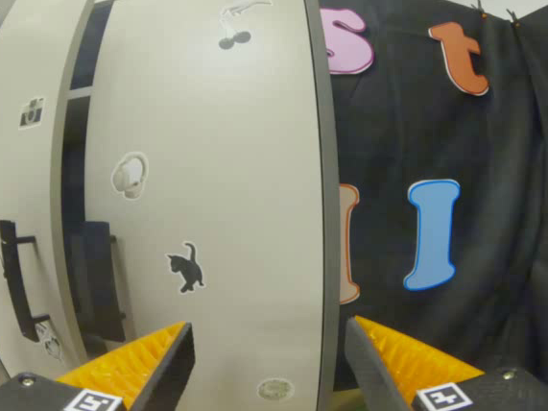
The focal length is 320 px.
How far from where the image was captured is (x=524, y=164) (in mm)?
665

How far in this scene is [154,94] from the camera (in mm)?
303

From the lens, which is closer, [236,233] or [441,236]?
[236,233]

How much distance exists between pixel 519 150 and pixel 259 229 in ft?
2.731

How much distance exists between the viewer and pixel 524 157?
66.5cm

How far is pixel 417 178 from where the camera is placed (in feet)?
2.245

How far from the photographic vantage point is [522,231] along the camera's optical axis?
666mm

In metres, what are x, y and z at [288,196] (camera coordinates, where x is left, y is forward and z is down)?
(-0.014, 0.307, -0.010)

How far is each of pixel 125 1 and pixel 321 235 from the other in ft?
1.426

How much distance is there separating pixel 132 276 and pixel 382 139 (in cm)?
61.4

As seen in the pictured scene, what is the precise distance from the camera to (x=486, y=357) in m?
0.689

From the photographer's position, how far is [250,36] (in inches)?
11.89

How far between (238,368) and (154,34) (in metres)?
0.465

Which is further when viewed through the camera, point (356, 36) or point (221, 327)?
point (356, 36)

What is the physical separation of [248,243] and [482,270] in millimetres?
712

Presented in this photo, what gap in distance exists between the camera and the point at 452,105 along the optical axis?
27.01 inches

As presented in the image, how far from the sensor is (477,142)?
2.259 ft

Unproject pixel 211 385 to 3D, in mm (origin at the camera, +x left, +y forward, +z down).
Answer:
(75, 315, 252)

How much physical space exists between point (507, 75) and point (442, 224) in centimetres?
60.5

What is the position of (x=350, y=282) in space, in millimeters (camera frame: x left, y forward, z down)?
(-180, 684, 205)

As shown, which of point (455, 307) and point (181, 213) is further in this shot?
point (455, 307)
